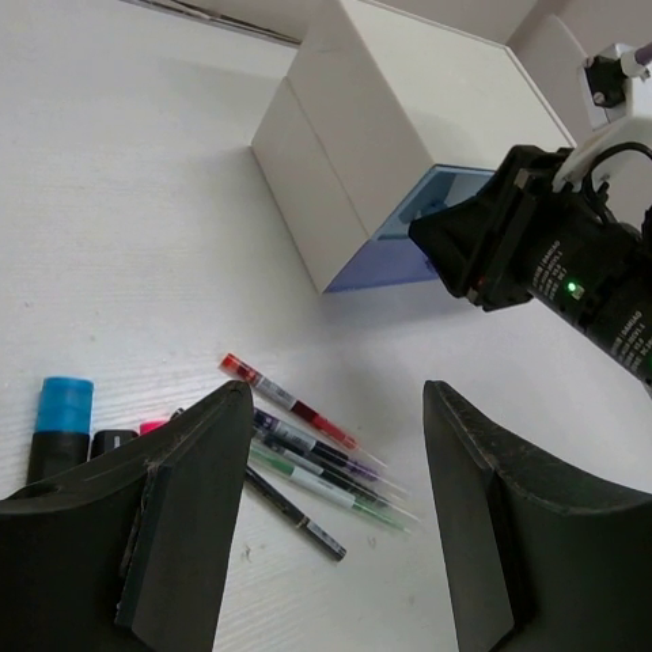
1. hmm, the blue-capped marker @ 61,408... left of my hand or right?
left
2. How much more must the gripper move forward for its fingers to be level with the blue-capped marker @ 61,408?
7 cm
